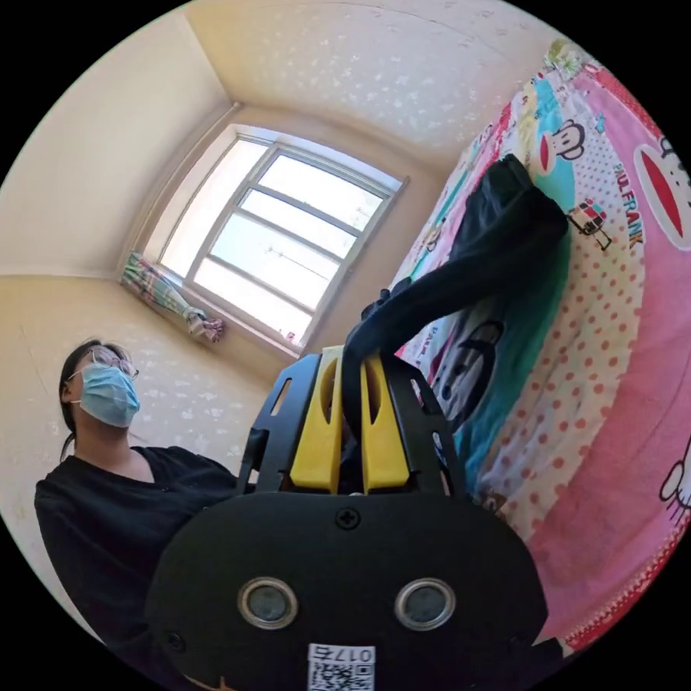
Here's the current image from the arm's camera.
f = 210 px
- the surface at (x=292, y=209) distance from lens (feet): 5.7
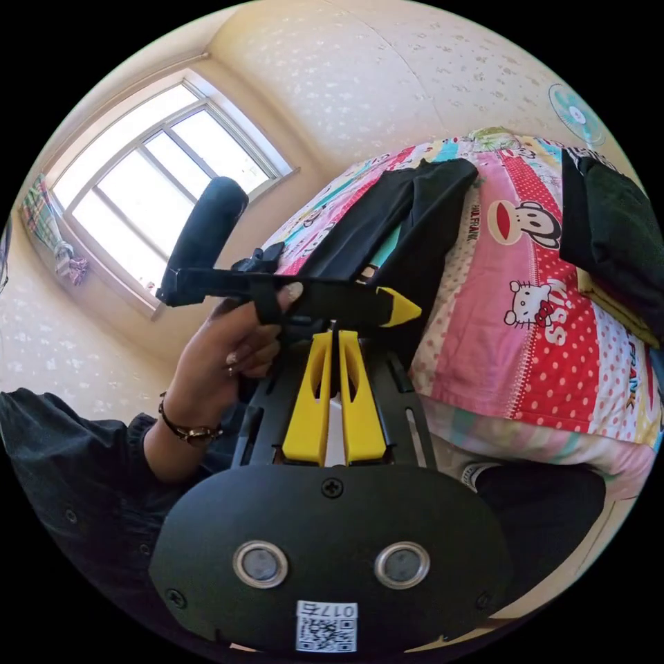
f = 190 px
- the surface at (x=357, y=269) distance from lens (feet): 1.2
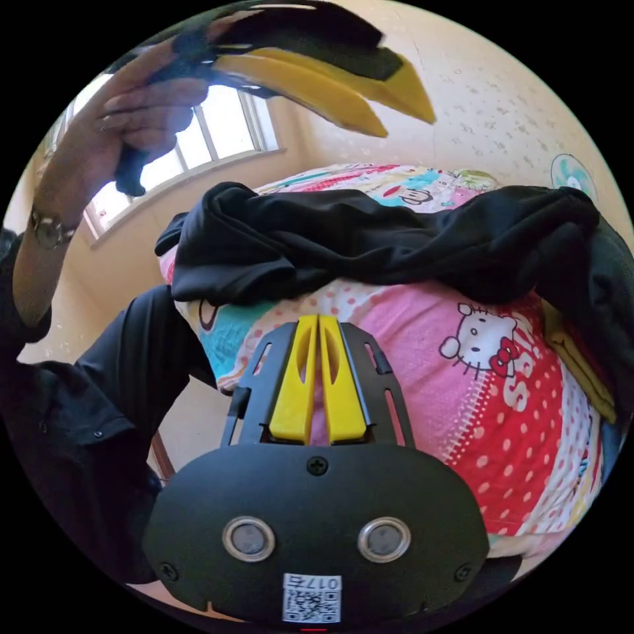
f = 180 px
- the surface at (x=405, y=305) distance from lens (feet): 0.5
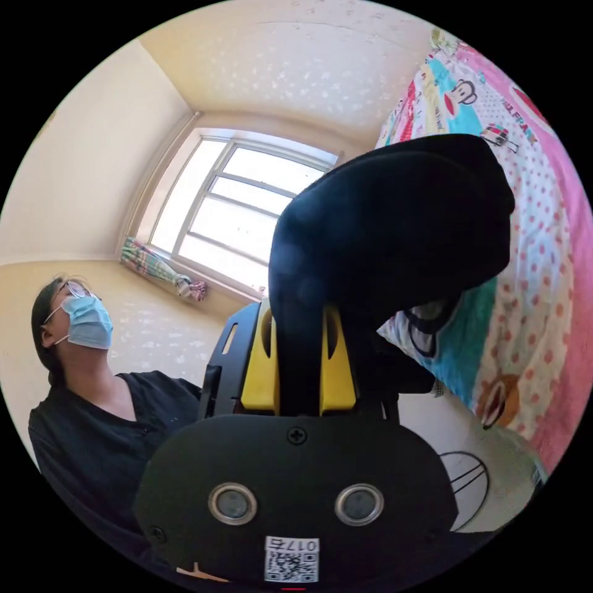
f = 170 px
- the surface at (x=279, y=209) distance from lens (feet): 5.6
